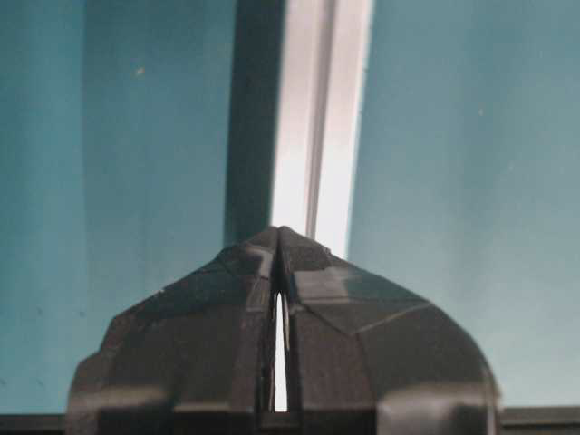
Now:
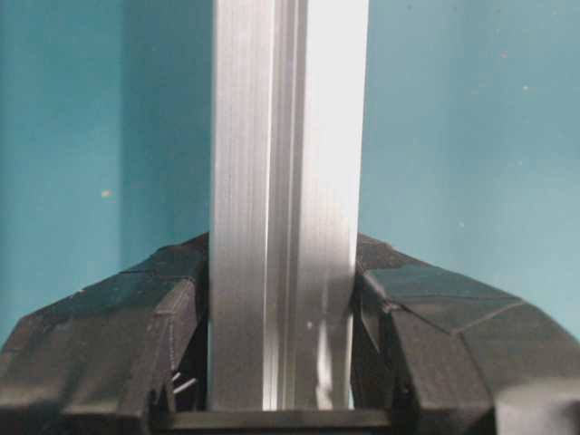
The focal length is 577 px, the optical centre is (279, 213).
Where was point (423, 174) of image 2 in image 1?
[451, 77]
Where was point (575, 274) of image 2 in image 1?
out of view
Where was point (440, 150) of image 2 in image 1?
[468, 53]
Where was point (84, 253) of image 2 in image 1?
[116, 154]
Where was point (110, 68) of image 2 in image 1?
out of view
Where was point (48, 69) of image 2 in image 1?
out of view
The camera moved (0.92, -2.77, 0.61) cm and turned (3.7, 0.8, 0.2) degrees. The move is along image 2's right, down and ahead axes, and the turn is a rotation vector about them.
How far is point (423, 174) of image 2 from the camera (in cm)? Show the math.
Match in image 1: (451, 77)
Lens distortion: small
With the camera's turn undone = (451, 77) rotated by (-3.7, -0.8, -0.2) degrees = (440, 116)
Shift in y = 116 - 174 = -58 px
Pixels from centre = 116 - 213 = -97 px
Depth = (focal length * move down - pixels from centre * move ahead) / shift = (577 * (-2.77) - (-97) * 0.61) / (-58) = (-1598.29 - (-59.17)) / (-58) = -1539.12 / (-58) = 26.5 cm
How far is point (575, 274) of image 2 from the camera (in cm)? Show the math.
Match in image 1: out of view, so can't triangulate
Depth ≈ 27.0 cm
